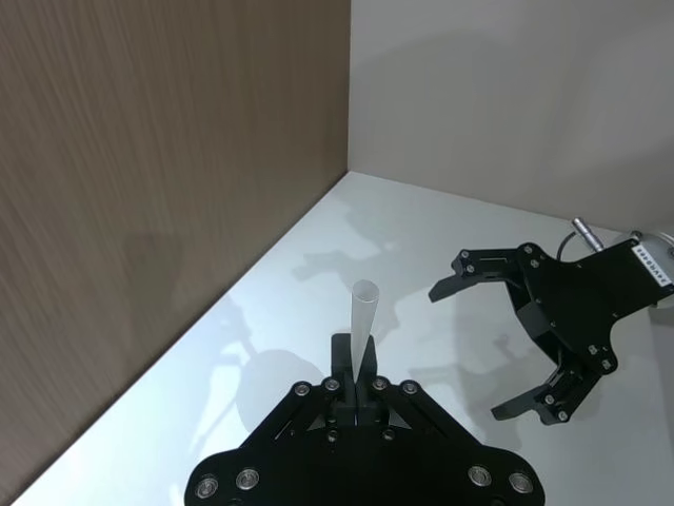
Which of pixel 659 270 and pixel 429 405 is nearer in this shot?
pixel 429 405

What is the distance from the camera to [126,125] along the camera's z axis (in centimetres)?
34.8

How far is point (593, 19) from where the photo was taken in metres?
0.54

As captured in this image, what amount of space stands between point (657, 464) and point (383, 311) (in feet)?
0.99

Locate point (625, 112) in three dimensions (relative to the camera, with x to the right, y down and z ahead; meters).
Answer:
(0.412, -0.204, 0.584)

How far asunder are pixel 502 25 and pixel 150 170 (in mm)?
517

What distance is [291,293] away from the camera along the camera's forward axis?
551 mm

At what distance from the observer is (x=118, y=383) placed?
418mm

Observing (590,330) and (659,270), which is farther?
(659,270)

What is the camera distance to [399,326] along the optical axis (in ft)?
1.66

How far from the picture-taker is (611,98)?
580mm

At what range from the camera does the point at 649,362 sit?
0.47 m

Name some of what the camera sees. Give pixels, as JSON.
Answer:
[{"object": "straw", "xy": [363, 316]}]

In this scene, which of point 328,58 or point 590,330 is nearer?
point 590,330

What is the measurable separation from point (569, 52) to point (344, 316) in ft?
1.56

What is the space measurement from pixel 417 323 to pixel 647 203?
0.45 metres

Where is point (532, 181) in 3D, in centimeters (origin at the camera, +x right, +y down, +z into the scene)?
(33.4, -12.5, 70.1)

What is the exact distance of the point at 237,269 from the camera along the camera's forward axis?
568 mm
